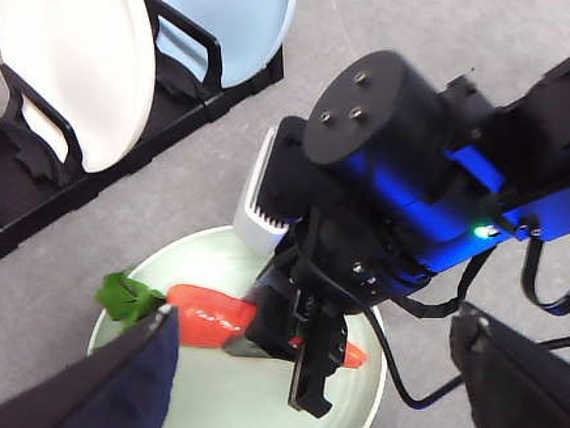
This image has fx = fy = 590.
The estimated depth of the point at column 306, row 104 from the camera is 22.5 inches.
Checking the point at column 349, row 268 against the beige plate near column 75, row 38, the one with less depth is the point at column 349, row 268.
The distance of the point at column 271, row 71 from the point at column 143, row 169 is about 6.2 inches.
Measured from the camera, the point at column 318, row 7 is 26.1 inches away.
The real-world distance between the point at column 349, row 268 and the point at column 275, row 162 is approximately 2.7 inches.
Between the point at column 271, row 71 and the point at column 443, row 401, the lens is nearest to the point at column 443, row 401.
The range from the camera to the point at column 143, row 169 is 20.8 inches.
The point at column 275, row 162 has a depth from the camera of 12.4 inches.
